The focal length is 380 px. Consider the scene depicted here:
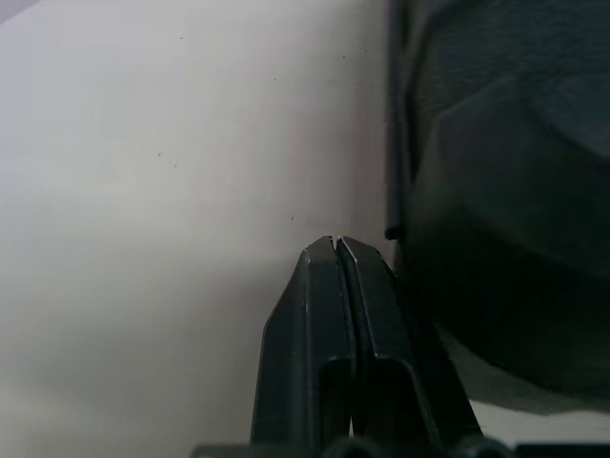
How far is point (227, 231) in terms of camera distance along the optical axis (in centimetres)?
12.2

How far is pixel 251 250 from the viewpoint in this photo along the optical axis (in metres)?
0.119

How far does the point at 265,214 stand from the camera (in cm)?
12.6

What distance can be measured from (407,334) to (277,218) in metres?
0.072

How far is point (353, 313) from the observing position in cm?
6.5

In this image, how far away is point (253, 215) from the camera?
12.6 centimetres

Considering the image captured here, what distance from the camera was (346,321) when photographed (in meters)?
0.063

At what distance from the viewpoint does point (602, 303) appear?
0.063 meters

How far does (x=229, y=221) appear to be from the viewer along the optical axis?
124 mm

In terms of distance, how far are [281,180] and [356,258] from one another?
65 millimetres

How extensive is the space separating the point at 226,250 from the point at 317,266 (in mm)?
53

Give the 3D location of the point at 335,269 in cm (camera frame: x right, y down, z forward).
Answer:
(0.6, 0.7, 7.3)

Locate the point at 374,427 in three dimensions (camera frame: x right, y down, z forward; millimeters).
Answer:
(12, 34, 63)

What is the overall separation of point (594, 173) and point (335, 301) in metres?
0.048

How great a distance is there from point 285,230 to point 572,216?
0.079 metres

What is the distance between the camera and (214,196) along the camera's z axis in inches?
5.10

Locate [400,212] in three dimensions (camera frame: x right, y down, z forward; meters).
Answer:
(0.021, -0.004, 0.084)
